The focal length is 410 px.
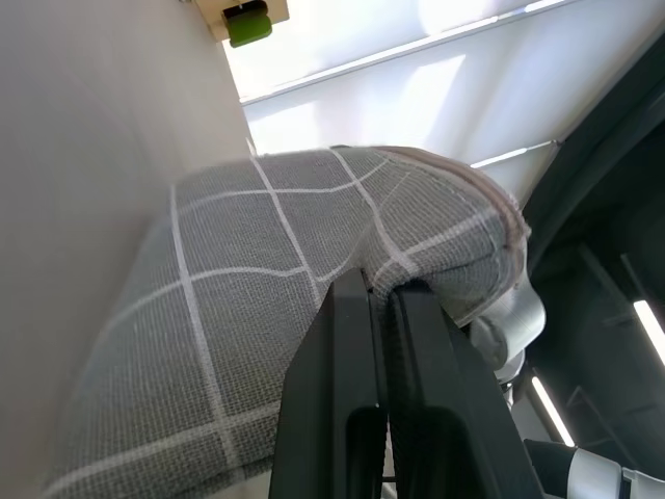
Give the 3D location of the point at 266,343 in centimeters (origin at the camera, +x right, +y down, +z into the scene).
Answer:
(-1.7, 2.3, 10.3)

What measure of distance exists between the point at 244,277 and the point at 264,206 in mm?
45

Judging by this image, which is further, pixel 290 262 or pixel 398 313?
pixel 290 262

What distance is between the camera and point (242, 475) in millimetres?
85

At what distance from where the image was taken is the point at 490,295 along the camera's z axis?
0.103 m

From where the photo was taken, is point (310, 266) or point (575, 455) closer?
point (310, 266)

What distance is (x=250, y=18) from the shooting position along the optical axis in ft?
1.986

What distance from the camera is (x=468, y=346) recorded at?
0.246 ft

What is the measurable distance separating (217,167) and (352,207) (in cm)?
9.3

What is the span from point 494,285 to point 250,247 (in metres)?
0.078

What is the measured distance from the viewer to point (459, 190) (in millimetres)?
103

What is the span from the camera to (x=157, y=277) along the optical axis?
138mm

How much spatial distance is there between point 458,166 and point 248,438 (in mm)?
88

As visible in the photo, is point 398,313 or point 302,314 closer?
point 398,313

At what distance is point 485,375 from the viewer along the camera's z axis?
0.070 meters

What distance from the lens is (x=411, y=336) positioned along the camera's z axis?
72mm

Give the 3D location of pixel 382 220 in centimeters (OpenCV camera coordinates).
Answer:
(1.2, -0.8, 10.3)

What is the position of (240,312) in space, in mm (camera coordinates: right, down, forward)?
(-26, 17, 112)

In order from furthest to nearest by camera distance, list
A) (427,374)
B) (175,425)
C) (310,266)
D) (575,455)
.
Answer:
1. (575,455)
2. (310,266)
3. (175,425)
4. (427,374)

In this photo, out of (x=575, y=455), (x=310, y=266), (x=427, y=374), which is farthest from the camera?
(x=575, y=455)

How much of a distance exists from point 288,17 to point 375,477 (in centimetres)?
70.6

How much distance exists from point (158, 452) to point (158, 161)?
8.14 inches

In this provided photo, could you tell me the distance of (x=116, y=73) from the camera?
23.8 cm
